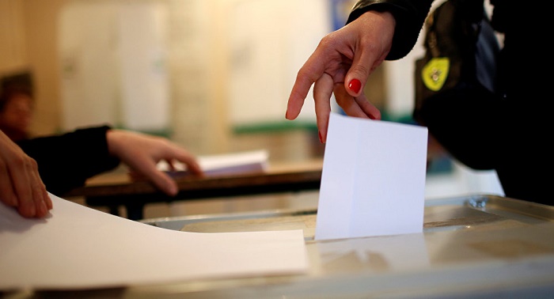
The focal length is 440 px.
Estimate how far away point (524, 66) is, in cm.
51.8
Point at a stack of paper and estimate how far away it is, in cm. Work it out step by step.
Pixel: (224, 164)
Edges: (159, 168), (267, 160)
Apparent size = √((267 − 159)² + (168 − 160)²) = 108 px
Real size ≈ 21.9 cm
Distance = focal length × real size / apparent size = 440 × 21.9 / 108 = 89.2 cm
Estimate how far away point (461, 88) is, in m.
0.551
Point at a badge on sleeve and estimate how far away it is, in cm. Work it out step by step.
Pixel: (435, 73)
Edges: (428, 88), (443, 57)
Apparent size = √((443 − 428)² + (88 − 57)²) = 34 px
Real size ≈ 4.5 cm
Distance = focal length × real size / apparent size = 440 × 4.5 / 34 = 58.2 cm
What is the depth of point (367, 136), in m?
0.381
